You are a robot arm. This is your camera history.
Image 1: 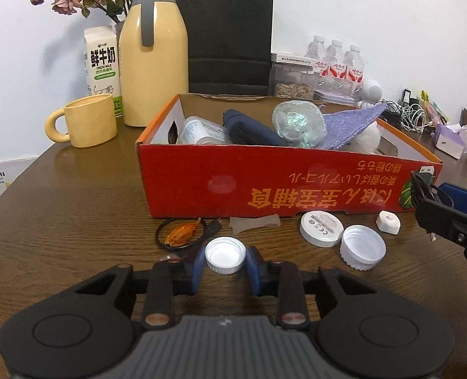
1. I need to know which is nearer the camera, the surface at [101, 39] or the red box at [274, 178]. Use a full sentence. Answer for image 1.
The nearer to the camera, of the surface at [101, 39] and the red box at [274, 178], is the red box at [274, 178].
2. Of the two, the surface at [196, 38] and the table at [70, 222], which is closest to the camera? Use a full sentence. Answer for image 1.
Between the surface at [196, 38] and the table at [70, 222], the one that comes first in depth is the table at [70, 222].
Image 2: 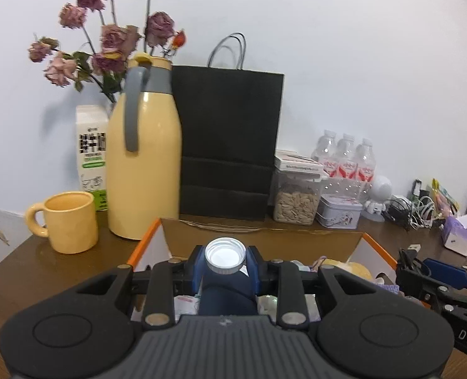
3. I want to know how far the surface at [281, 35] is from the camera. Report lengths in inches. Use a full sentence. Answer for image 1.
The surface at [281, 35] appears at a camera distance of 22 inches.
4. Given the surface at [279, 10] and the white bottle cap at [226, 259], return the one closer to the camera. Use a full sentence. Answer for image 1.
Between the surface at [279, 10] and the white bottle cap at [226, 259], the one that comes first in depth is the white bottle cap at [226, 259].
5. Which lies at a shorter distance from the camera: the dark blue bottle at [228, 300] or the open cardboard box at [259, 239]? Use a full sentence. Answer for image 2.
When the dark blue bottle at [228, 300] and the open cardboard box at [259, 239] are compared by distance to the camera, the closer is the dark blue bottle.
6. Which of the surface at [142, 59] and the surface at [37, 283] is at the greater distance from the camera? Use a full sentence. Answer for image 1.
For the surface at [142, 59] versus the surface at [37, 283], the deeper object is the surface at [142, 59].
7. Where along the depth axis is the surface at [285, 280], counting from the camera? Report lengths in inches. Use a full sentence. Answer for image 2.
The surface at [285, 280] lies at roughly 3 inches from the camera.
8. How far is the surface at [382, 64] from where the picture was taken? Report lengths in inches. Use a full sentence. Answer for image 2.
The distance from the camera to the surface at [382, 64] is 21 inches.
